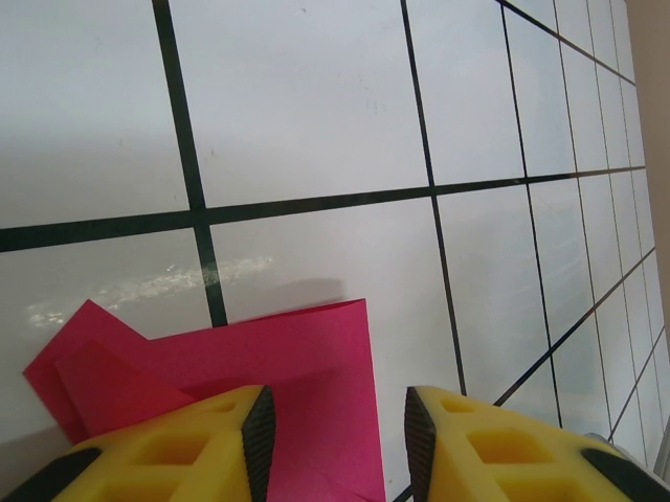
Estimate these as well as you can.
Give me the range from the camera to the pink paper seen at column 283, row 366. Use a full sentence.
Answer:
The pink paper seen at column 283, row 366 sits 10.4 centimetres from the camera.
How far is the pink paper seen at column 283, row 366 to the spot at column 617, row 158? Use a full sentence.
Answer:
The Euclidean distance from the pink paper seen at column 283, row 366 to the spot at column 617, row 158 measures 43.4 centimetres.
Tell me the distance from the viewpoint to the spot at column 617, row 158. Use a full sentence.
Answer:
The estimated depth of the spot at column 617, row 158 from the camera is 40.2 centimetres.
